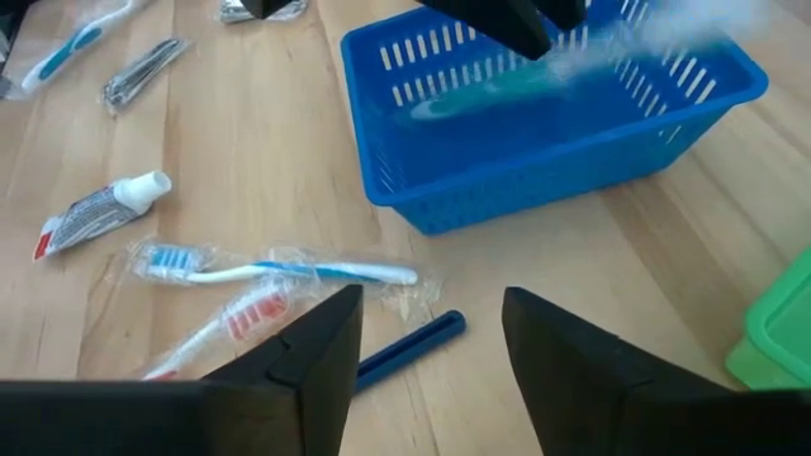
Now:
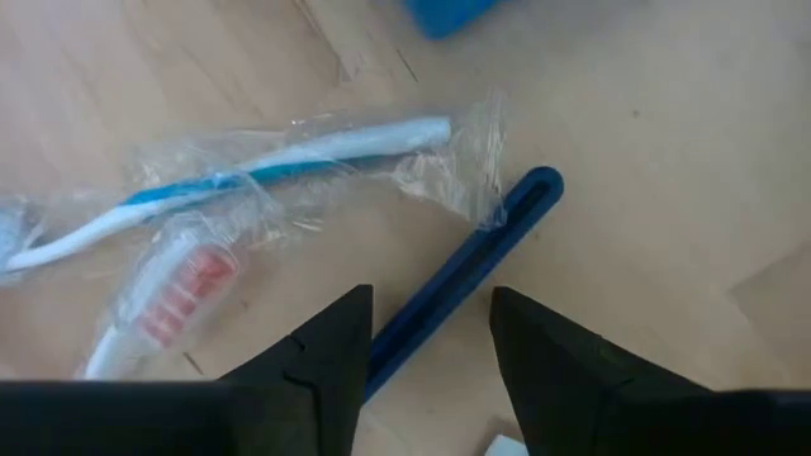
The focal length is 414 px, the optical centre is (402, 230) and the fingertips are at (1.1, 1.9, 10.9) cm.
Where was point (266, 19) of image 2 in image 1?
[355, 207]
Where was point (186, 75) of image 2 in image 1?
[309, 219]
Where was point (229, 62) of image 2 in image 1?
[331, 219]
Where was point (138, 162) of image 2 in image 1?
[268, 248]
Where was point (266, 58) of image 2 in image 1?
[348, 223]
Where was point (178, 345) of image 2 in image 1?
[241, 338]
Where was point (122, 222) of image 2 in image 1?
[248, 273]
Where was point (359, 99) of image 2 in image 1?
[382, 251]
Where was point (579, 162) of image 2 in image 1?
[477, 315]
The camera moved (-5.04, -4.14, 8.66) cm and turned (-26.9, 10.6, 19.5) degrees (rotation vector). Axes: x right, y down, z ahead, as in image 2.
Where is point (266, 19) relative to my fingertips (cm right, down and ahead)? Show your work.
Same point in image 1: (355, 207)
Lens distortion: small
With the camera's turn undone = (355, 207) rotated by (26.9, -10.6, -19.5) degrees = (219, 25)
Parallax in x = 219 - 266 = -47 px
Pixels from centre = 219 - 402 = -183 px
Depth = (focal length * move right - pixels from centre * move ahead) / parallax = (414 * (-5.04) - (-183) * 8.66) / (-47) = (-2086.56 - (-1584.78)) / (-47) = -501.78 / (-47) = 10.7 cm
Right of the camera = (x - centre x) * depth / focal length = (266 - 402) * 10.7 / 414 = -3.5 cm
Down from the camera = (y - centre y) * depth / focal length = (19 - 230) * 10.7 / 414 = -5.5 cm
From the fingertips = (right, down, depth) - fingertips = (-3.5, -5.5, 10.7) - (1.1, 1.9, 10.9) = (-4.6, -7.4, -0.2) cm
If I closed now, would that point be between the fingertips? no
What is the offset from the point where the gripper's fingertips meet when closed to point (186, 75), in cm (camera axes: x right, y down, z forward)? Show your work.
Same point in image 1: (309, 219)
Lens distortion: small, but the parallax is too slight for a reliable depth
Depth by eye: about 11.4 cm
Right of the camera = (x - centre x) * depth / focal length = (186 - 402) * 11.4 / 414 = -5.9 cm
Down from the camera = (y - centre y) * depth / focal length = (75 - 230) * 11.4 / 414 = -4.3 cm
From the fingertips = (right, down, depth) - fingertips = (-5.9, -4.3, 11.4) - (1.1, 1.9, 10.9) = (-7.0, -6.2, 0.5) cm
If I closed now, would that point be between the fingertips? no
